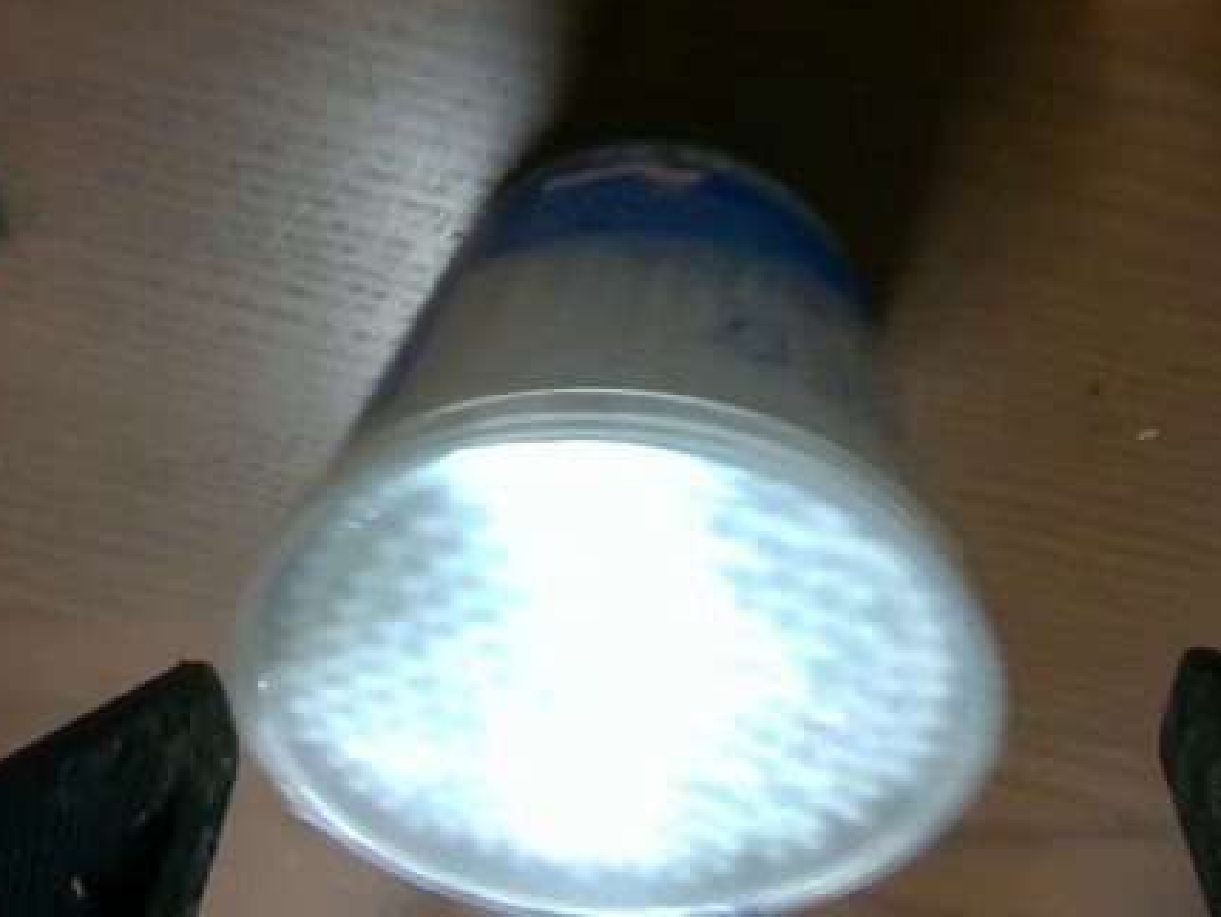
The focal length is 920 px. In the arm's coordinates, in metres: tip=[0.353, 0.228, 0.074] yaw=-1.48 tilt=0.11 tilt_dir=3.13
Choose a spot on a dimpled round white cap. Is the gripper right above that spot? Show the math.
Dimpled round white cap: at (617, 691)
Spot straight below the gripper: (680, 737)
Offset right in the image ≈ -0.005 m
Offset up in the image ≈ 0.007 m
Image right, in the arm's axes = (cos(yaw), sin(yaw)) = (cos(-1.48), sin(-1.48)) = (0.091, -0.996)
Image up, in the arm's axes = (-sin(yaw), cos(yaw)) = (0.996, 0.091)
Move = offset right × image right + offset up × image up = -0.005 × (0.091, -0.996) + 0.007 × (0.996, 0.091) = (0.007, 0.006) m
Goal = tip + move = (0.353, 0.228) + (0.007, 0.006) = (0.360, 0.234) m
Distance to move = √(0.007² + 0.006²) = 0.009 m
Lined up (within 0.02 m)? 0.009 < 0.02, so yes
